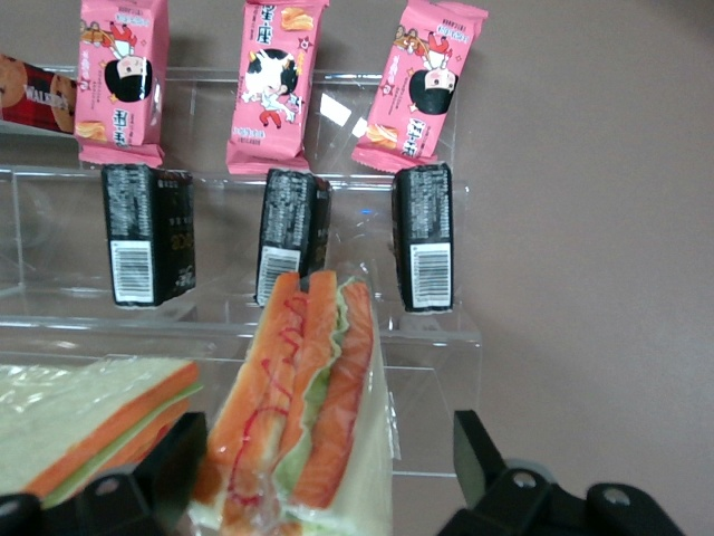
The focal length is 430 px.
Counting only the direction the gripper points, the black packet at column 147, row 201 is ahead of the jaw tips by 71 millimeters.
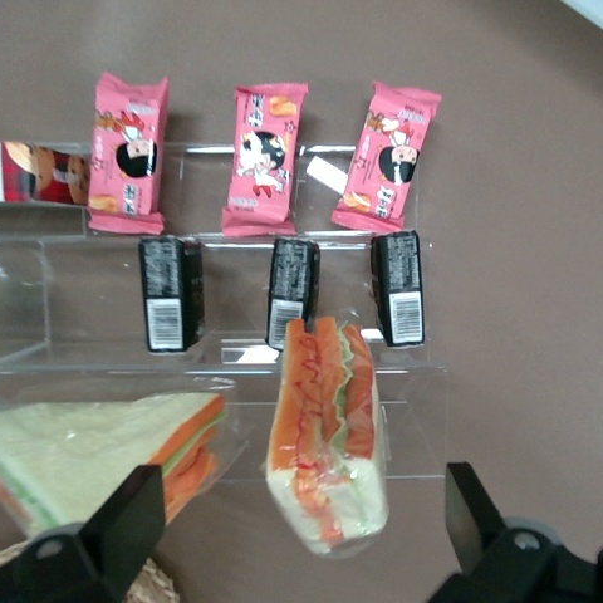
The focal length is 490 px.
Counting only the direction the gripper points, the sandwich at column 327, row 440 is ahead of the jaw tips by 55 millimeters.
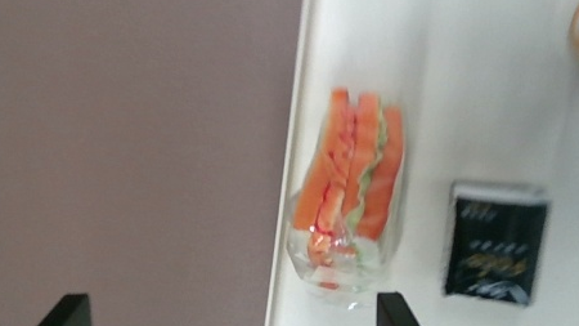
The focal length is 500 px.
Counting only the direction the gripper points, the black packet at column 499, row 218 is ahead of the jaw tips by 140 millimeters.
